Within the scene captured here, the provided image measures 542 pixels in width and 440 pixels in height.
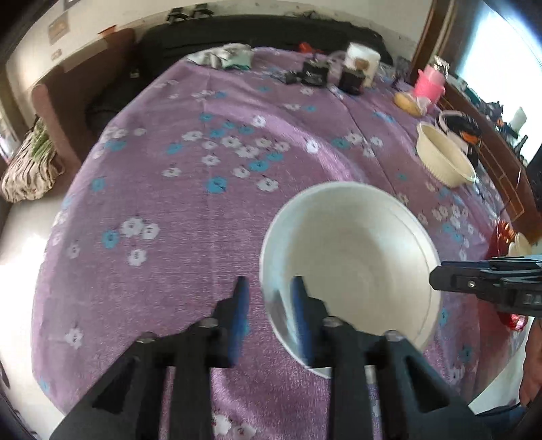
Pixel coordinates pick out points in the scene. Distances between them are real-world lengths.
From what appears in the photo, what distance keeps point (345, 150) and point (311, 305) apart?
240 millimetres

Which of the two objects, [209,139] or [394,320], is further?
[209,139]

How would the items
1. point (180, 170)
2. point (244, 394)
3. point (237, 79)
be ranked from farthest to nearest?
point (237, 79)
point (180, 170)
point (244, 394)

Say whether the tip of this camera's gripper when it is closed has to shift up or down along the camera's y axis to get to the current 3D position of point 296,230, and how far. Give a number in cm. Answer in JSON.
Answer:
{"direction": "up", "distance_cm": 3.3}

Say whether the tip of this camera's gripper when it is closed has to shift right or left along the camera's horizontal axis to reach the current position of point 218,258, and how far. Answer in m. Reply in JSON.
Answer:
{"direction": "left", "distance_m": 0.045}

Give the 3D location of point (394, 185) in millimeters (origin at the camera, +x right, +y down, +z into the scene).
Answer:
(169, -58, 244)

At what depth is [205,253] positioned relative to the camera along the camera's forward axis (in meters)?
0.178

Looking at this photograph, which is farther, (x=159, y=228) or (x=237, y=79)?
(x=237, y=79)

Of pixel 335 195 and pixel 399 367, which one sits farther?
pixel 335 195

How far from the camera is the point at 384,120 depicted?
12.63 inches

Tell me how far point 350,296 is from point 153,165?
0.261 metres

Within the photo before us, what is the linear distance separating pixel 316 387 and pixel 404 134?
1.352 ft

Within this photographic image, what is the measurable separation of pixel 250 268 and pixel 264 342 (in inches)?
2.48

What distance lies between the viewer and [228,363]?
64mm

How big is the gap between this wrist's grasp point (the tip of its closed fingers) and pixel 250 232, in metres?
0.071

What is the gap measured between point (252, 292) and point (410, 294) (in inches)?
5.34

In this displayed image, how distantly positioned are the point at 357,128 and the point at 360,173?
117mm

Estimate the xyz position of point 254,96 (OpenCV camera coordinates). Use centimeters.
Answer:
(-2.7, -23.1, 31.3)

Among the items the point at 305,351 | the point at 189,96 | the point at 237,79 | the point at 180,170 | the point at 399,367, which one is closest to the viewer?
the point at 399,367

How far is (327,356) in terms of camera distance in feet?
0.211

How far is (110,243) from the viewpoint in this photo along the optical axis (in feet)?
0.552

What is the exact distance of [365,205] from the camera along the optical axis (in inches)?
6.35

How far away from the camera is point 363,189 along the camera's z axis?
15.6 centimetres

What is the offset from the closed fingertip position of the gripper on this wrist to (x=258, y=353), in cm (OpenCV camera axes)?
(-0.8, 6.2, 0.9)

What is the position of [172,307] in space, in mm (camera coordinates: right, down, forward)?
(-81, 67, 151)

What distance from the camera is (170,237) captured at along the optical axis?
0.598 feet

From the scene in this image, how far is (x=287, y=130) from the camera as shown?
25.9 centimetres
